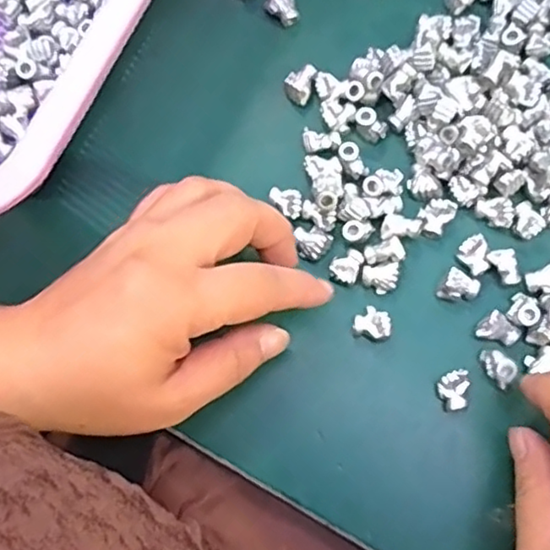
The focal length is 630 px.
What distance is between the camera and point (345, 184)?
29.8 cm

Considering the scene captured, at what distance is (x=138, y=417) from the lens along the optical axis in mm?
241

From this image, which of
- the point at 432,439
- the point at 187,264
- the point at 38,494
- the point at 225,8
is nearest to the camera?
the point at 38,494

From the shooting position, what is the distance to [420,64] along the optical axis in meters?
0.30

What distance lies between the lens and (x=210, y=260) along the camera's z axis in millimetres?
243

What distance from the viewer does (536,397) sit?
23.6 centimetres

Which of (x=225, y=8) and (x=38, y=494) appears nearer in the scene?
(x=38, y=494)

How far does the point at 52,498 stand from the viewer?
188 mm

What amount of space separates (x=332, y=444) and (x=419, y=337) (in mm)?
63

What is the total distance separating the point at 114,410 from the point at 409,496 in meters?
0.13

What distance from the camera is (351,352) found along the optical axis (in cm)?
29.0

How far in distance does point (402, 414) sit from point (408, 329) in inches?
1.54

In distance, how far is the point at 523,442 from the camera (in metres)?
0.25

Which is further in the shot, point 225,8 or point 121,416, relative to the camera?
point 225,8

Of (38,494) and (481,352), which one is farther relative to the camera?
(481,352)

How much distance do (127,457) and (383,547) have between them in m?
0.12

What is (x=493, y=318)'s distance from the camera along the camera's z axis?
27.7cm

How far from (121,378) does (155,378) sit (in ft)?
0.04

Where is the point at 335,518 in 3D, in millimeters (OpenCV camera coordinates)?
(27, 107, 274)

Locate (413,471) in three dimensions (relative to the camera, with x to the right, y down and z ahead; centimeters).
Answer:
(6.2, 8.8, 27.7)

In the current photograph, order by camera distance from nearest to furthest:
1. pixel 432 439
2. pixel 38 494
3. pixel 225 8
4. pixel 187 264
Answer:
pixel 38 494, pixel 187 264, pixel 432 439, pixel 225 8

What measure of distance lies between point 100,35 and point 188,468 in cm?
18.6

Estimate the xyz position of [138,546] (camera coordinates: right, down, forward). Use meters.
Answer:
(-0.041, 0.082, 0.192)
